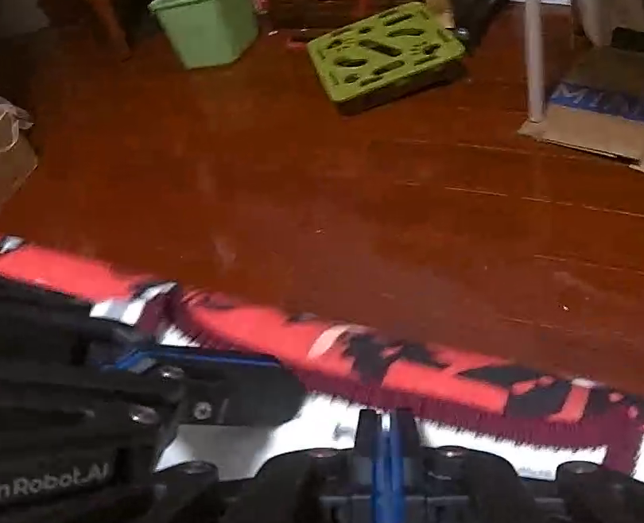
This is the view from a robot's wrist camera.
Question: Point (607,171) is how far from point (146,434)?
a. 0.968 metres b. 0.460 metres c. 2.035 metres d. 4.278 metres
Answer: a

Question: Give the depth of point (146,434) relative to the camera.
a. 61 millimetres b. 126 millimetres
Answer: b

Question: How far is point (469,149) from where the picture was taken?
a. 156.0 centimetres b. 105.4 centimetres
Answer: b

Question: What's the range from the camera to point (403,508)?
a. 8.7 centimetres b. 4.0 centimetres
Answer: a

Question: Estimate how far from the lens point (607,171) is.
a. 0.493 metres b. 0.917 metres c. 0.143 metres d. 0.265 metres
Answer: b

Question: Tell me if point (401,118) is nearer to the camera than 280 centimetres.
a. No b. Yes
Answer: b

